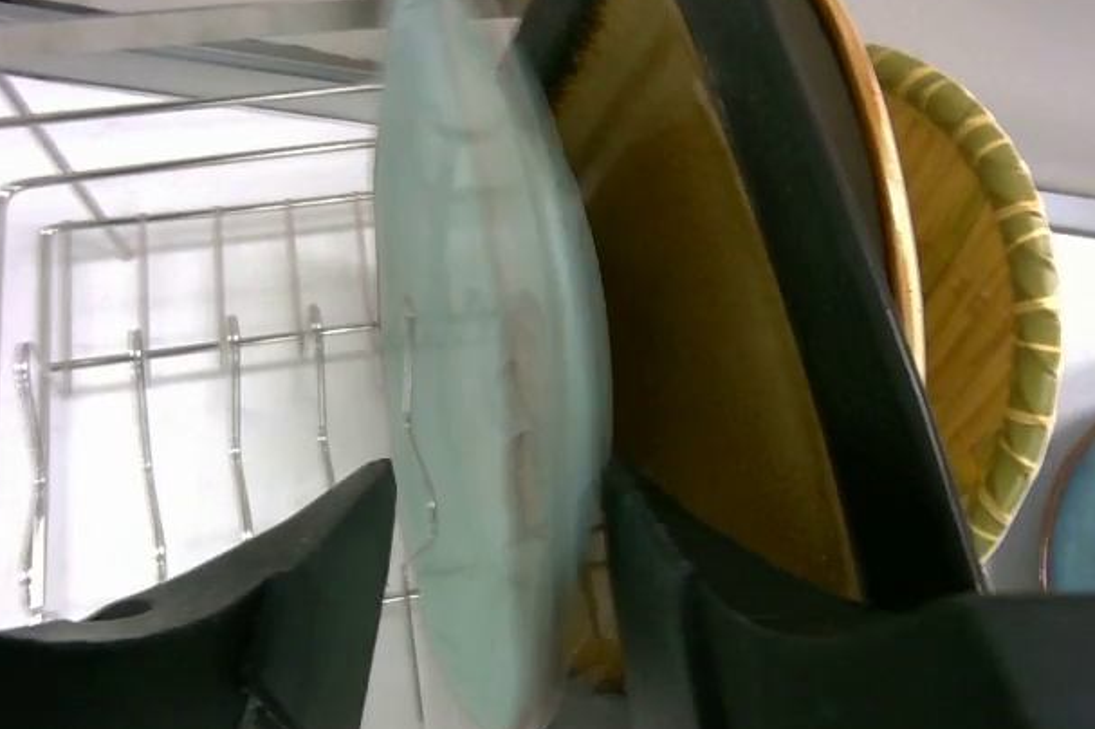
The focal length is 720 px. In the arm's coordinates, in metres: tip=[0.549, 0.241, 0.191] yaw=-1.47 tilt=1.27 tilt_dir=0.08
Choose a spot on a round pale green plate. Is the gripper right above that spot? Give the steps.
Round pale green plate: pixel (484, 307)
Where the gripper would land: (498, 476)
Gap right in the picture ≈ -0.003 m
Gap up in the picture ≈ 0.036 m
Picture right, in the arm's axes = (cos(yaw), sin(yaw)) = (cos(-1.47), sin(-1.47)) = (0.101, -0.995)
Picture up, in the arm's axes = (-sin(yaw), cos(yaw)) = (0.995, 0.101)
Move = gap right × picture right + gap up × picture up = -0.003 × (0.101, -0.995) + 0.036 × (0.995, 0.101) = (0.036, 0.007) m
Goal = tip + move = (0.549, 0.241) + (0.036, 0.007) = (0.585, 0.248) m
Distance to move = √(0.036² + 0.007²) = 0.037 m
Lined up (within 0.02 m)? 0.037 ≥ 0.02, so no
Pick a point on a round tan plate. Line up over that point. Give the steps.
Round tan plate: pixel (962, 289)
Where the gripper would land: (498, 476)
Gap right in the picture ≈ 0.109 m
Gap up in the picture ≈ 0.044 m
Picture right, in the arm's axes = (cos(yaw), sin(yaw)) = (cos(-1.47), sin(-1.47)) = (0.101, -0.995)
Picture up, in the arm's axes = (-sin(yaw), cos(yaw)) = (0.995, 0.101)
Move = gap right × picture right + gap up × picture up = 0.109 × (0.101, -0.995) + 0.044 × (0.995, 0.101) = (0.055, -0.104) m
Goal = tip + move = (0.549, 0.241) + (0.055, -0.104) = (0.604, 0.137) m
Distance to move = √(0.055² + (-0.104)²) = 0.118 m
Lined up to begin with (within 0.02 m)? 0.118 ≥ 0.02, so no
